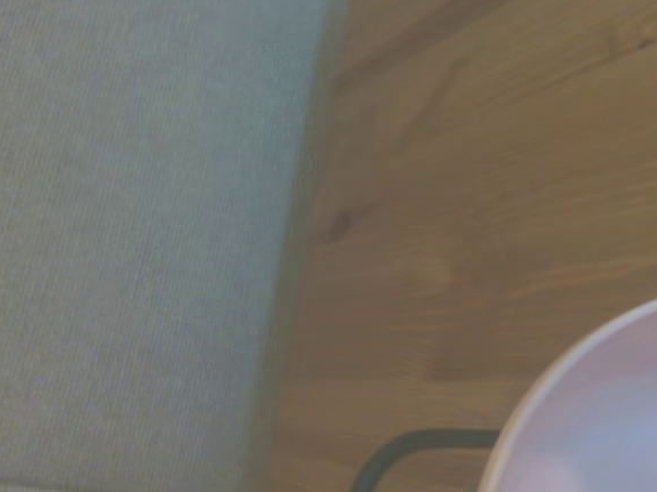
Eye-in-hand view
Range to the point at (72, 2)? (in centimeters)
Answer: 51.9 centimeters.
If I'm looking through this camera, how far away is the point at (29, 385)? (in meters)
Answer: 0.452 meters.
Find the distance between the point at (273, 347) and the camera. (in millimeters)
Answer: 544 millimeters.
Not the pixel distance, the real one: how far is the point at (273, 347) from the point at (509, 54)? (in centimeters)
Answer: 28.6 centimeters.
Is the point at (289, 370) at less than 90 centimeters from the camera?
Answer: Yes.
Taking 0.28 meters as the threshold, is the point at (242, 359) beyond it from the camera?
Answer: Yes.
